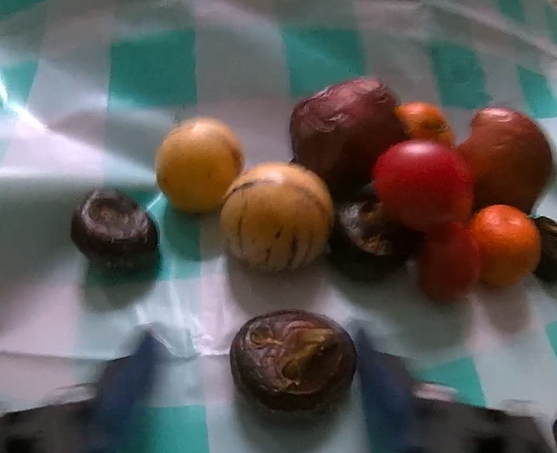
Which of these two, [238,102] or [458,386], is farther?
[238,102]

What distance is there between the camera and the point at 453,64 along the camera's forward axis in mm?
207

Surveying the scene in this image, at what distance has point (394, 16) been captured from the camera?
19.6 centimetres

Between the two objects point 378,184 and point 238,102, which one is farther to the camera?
point 238,102

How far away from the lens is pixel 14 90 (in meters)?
0.147

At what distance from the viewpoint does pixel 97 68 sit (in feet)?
0.561

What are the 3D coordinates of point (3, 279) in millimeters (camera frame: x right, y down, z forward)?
(-123, 22, 108)

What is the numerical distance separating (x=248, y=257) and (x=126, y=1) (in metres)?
0.198

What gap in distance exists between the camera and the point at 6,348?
0.329 feet

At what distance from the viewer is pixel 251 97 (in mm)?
188

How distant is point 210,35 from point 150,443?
0.220m

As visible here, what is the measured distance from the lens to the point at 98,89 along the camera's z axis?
0.171 m

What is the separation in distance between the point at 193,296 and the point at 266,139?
0.336ft

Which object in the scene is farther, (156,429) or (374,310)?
(374,310)

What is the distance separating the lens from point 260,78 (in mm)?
188

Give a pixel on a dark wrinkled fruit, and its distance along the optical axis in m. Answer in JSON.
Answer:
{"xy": [293, 361], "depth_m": 0.092}

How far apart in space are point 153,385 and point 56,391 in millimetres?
44

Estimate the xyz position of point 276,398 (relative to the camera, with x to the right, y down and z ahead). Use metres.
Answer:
(0.000, 0.051, 0.088)
